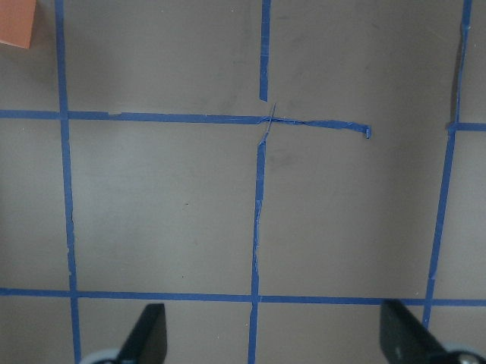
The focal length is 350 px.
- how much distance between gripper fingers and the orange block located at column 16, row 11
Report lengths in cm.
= 42.0
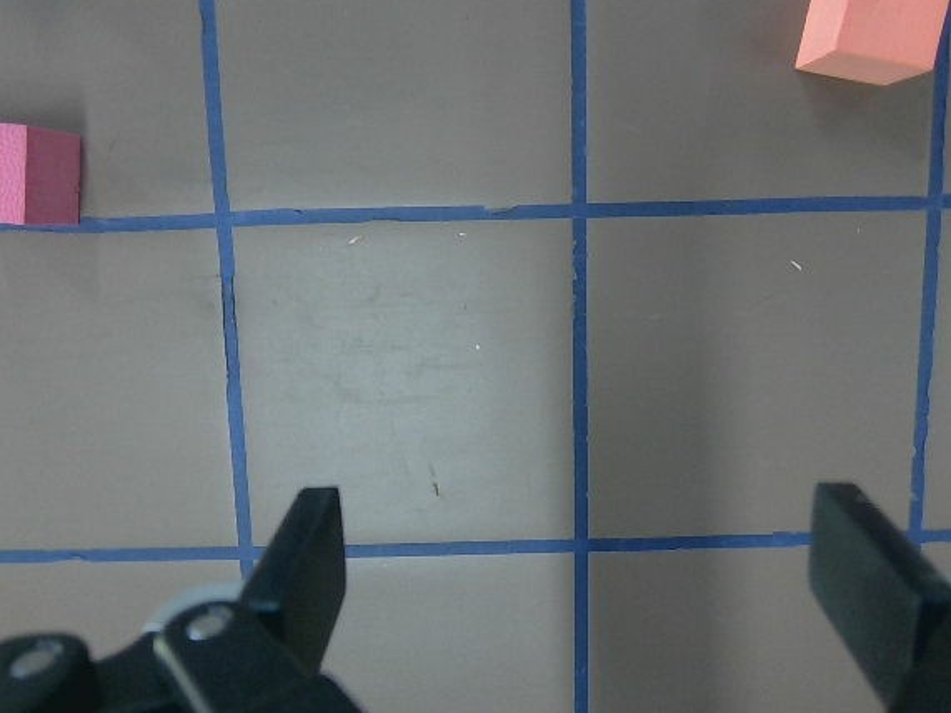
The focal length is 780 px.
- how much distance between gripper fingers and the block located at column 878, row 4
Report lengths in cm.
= 41.2
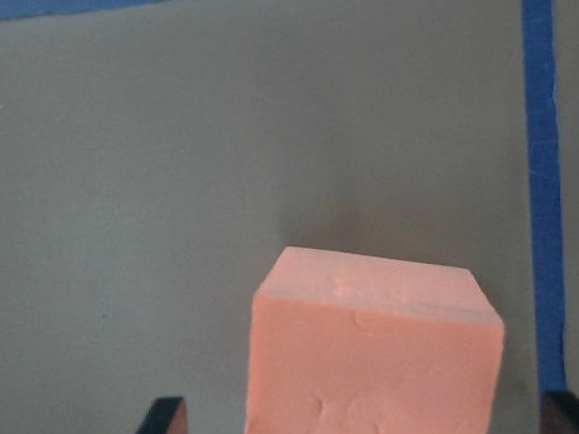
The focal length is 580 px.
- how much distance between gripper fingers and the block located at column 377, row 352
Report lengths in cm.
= 2.9
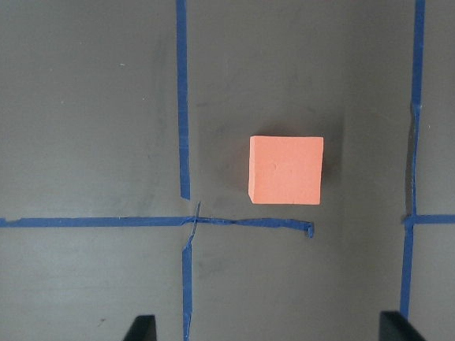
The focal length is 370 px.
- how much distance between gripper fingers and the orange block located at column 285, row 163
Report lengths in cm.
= 18.0
